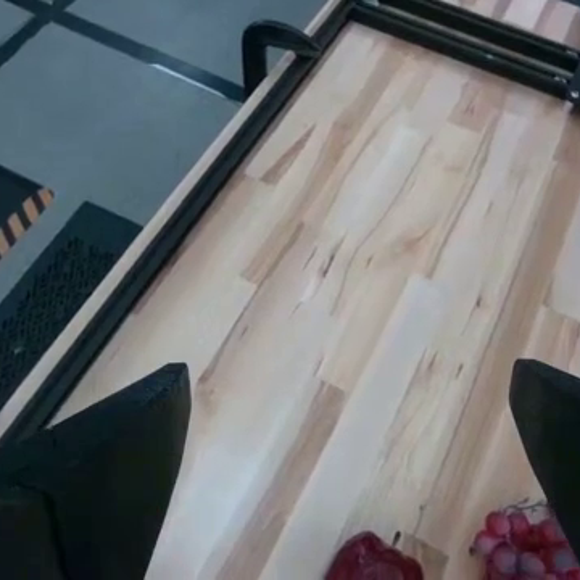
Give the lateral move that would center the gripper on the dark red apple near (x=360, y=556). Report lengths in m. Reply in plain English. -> The sideways correction needed to align the end effector with the dark red apple near (x=360, y=556) is 0.031 m right.
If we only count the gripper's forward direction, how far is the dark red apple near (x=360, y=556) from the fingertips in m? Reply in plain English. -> Projected onto the approach axis, the distance from the fingertips to the dark red apple near (x=360, y=556) comes to 0.200 m.
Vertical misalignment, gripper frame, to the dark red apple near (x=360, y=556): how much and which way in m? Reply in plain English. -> In the eye-in-hand camera, the up/down gap between the gripper's aim and the dark red apple near (x=360, y=556) is 0.259 m down.
